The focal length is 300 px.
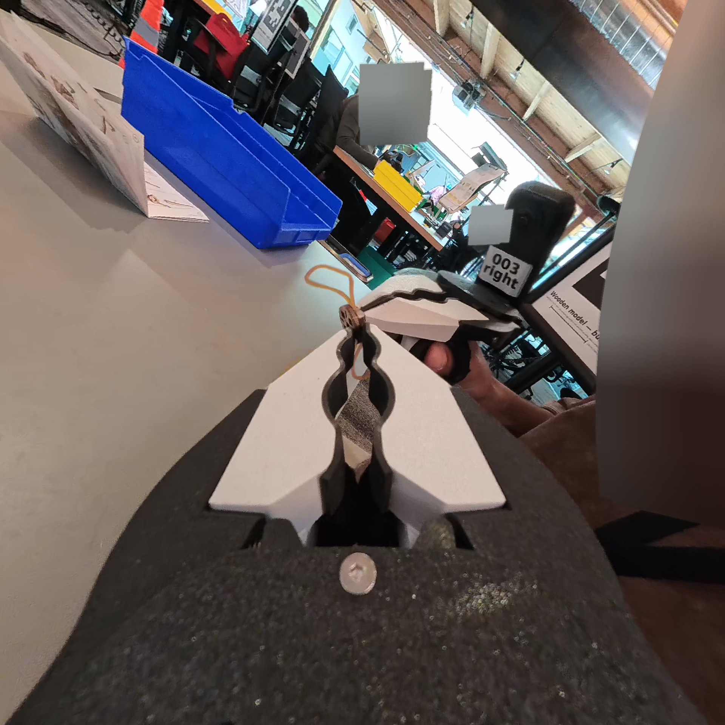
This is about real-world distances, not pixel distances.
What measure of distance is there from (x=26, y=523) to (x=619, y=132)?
4.785 meters

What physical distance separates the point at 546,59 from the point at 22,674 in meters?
4.760

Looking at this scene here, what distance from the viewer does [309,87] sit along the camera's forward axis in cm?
304.3

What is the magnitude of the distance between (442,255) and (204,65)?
8.472 ft

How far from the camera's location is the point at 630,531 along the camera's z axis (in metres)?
0.189

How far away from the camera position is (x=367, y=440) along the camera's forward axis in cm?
31.9

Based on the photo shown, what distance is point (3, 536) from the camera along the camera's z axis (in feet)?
0.425

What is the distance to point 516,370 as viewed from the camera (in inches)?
135.52

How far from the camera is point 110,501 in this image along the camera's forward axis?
15.9 centimetres

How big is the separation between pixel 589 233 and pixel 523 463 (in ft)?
16.720

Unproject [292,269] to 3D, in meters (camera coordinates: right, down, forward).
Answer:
(-0.113, -0.151, 0.491)

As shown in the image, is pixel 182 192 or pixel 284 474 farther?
pixel 182 192

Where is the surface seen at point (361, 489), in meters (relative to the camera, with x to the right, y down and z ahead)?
(-0.001, 0.104, 0.249)

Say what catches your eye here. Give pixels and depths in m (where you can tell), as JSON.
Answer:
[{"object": "grey table", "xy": [137, 353], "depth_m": 0.225}, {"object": "folded instruction sheet", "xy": [90, 129], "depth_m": 0.262}, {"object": "yellow rubber band", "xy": [329, 279]}, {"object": "blue bin", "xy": [219, 164], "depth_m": 0.417}]

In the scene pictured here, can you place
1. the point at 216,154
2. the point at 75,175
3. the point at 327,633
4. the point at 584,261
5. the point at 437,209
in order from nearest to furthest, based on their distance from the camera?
1. the point at 327,633
2. the point at 75,175
3. the point at 216,154
4. the point at 584,261
5. the point at 437,209

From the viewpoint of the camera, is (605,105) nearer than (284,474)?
No

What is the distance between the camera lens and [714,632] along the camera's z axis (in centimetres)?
14.7

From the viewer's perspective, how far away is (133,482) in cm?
17.1
